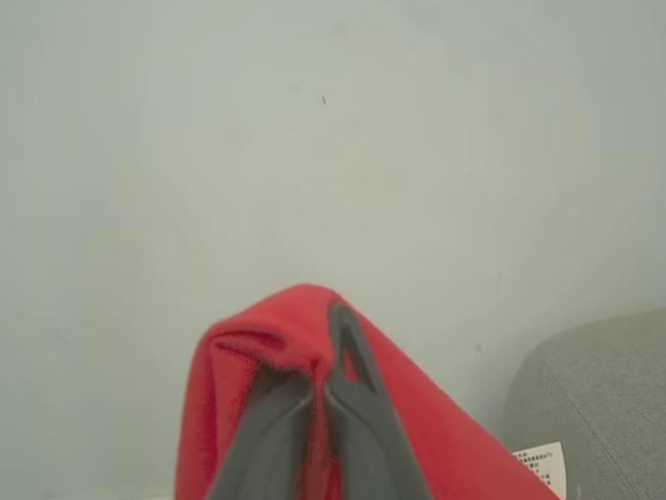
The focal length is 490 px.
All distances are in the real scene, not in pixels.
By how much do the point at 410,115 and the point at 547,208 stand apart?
190mm

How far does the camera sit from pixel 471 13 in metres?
0.51

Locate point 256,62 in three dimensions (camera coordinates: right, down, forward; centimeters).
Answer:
(-8.0, -19.5, 53.1)

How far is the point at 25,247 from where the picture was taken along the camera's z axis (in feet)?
1.93

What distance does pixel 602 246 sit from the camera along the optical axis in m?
0.57

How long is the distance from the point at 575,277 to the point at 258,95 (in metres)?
0.42

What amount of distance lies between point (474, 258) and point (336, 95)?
243mm

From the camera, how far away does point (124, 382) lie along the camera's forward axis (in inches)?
24.92

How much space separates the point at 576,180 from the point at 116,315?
0.58 m

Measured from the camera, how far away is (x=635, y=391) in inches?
14.06

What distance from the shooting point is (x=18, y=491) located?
26.99 inches

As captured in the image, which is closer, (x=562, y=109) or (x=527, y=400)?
(x=527, y=400)

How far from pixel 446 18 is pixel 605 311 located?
39.1cm

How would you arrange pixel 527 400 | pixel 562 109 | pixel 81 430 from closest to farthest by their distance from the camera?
pixel 527 400 < pixel 562 109 < pixel 81 430

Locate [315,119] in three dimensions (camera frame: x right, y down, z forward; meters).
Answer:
(-0.018, -0.140, 0.542)

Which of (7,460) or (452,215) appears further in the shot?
(7,460)

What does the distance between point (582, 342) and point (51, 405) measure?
674 millimetres

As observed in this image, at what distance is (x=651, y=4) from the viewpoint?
500 millimetres

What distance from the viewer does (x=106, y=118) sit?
549 millimetres

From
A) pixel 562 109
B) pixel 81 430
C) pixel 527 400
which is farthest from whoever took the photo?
pixel 81 430

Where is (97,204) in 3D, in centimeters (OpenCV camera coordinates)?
(-27.4, -5.3, 57.3)

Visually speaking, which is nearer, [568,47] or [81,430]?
[568,47]

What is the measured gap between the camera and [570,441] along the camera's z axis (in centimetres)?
36.6
